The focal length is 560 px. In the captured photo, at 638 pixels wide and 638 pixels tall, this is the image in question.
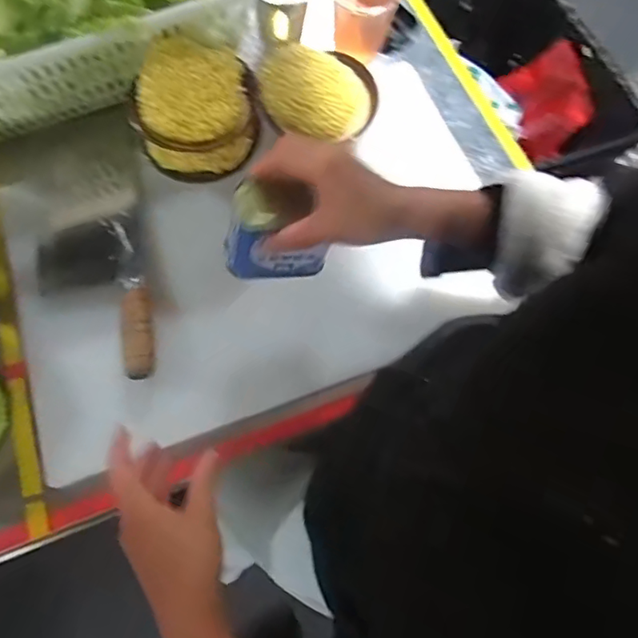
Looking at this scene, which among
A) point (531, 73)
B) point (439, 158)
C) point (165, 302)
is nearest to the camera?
point (165, 302)

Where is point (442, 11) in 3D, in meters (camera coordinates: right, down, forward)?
(0.254, -0.637, 1.098)

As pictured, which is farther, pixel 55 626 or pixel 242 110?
pixel 55 626

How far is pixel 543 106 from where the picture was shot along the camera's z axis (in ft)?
3.765

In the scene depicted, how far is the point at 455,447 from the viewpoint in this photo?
0.526 metres

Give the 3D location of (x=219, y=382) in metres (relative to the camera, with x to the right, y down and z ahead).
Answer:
(-0.106, 0.063, 0.588)

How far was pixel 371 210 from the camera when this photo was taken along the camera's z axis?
432 millimetres

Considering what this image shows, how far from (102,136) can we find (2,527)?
1.551ft

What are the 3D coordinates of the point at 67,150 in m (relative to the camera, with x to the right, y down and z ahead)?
(-0.339, -0.228, 0.697)

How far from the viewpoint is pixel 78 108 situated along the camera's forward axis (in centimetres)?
64.5

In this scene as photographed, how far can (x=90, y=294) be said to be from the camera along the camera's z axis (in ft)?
1.964

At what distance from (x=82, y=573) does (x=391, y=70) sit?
1395 mm

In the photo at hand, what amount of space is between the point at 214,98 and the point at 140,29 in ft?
0.341

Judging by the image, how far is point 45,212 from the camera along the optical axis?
62.5 centimetres

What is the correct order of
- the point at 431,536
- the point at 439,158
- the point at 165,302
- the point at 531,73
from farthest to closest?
the point at 531,73, the point at 439,158, the point at 165,302, the point at 431,536

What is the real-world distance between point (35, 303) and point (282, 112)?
34.9 centimetres

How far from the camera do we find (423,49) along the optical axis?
745 millimetres

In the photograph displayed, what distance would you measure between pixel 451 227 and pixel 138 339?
324mm

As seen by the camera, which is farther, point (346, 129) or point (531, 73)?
point (531, 73)

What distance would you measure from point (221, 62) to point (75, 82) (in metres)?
0.183

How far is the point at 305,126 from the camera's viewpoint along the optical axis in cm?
62.1

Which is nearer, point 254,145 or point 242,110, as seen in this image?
point 242,110

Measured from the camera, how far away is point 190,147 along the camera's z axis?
1.828ft
